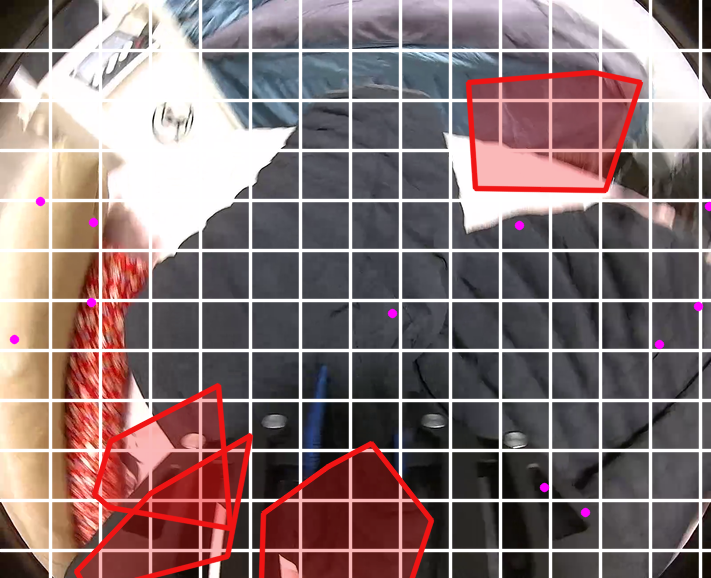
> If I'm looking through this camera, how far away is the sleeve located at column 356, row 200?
The depth is 5.7 in.
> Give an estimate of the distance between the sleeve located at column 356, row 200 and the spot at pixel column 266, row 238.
Close to 2.1 in.
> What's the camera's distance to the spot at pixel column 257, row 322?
5.1 in or so.
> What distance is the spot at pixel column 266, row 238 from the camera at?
It's about 5.6 in away.
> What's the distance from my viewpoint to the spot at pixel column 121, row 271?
Around 6.3 in.
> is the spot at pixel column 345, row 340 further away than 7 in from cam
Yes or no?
No
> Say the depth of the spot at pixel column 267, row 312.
It's roughly 5.2 in from the lens.
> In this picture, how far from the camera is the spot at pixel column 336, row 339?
The depth is 5.0 in.
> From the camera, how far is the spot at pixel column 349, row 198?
It's roughly 5.7 in from the lens.
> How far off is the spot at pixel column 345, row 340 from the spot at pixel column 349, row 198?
roughly 3.1 in
